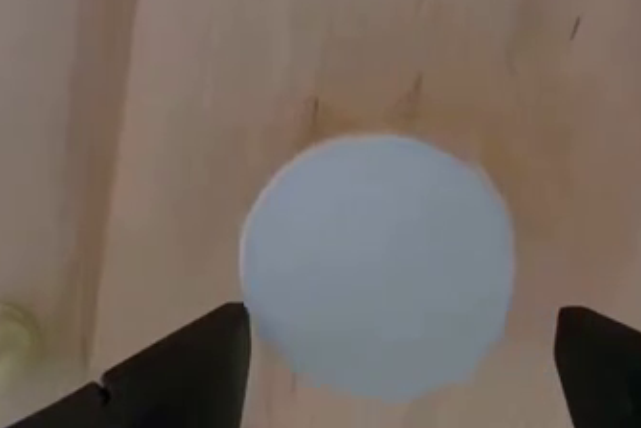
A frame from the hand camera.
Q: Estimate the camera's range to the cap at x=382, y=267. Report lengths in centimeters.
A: 10.0 cm.
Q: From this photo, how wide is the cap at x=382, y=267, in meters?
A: 0.044 m.
